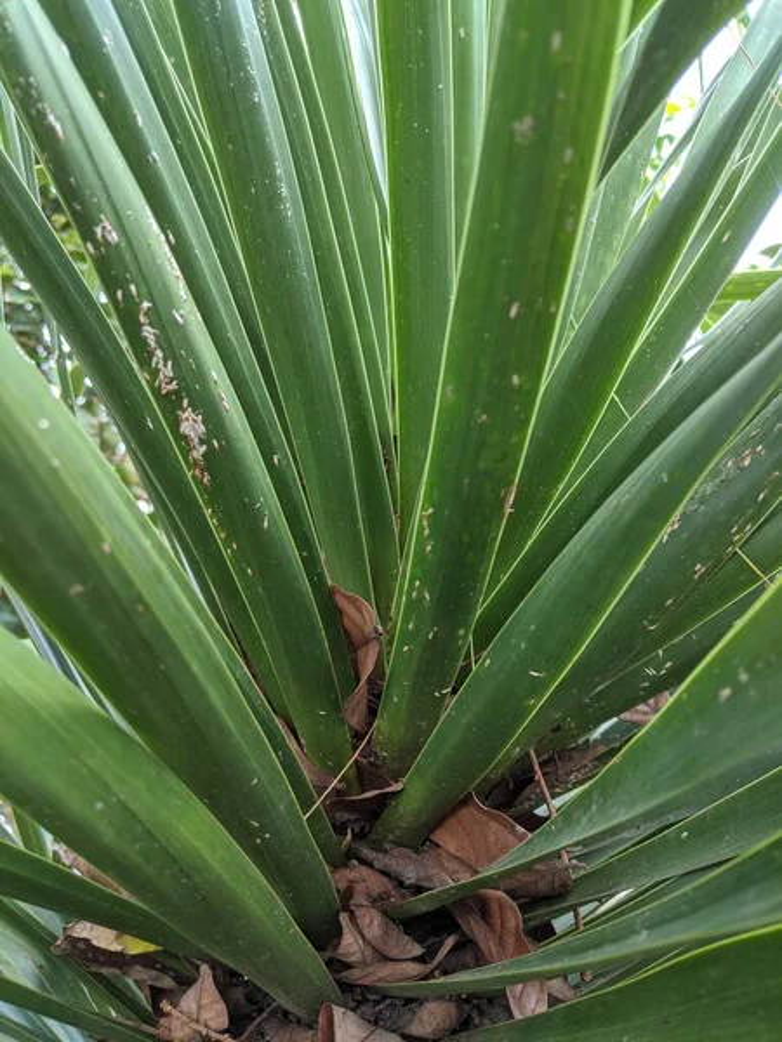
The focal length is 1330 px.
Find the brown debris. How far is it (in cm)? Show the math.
Pixel: (360, 652)
Edges: (355, 594), (362, 733)
Size in the image = √((362 - 355)² + (733 - 594)²) = 139 px
Physical size ≈ 7.5 cm
Distance from the camera = focal length × physical size / size in the image = 1330 × 7.5 / 139 = 71.8 cm
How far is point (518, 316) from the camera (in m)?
0.494
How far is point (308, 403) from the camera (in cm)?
69.7
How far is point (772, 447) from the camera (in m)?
0.632
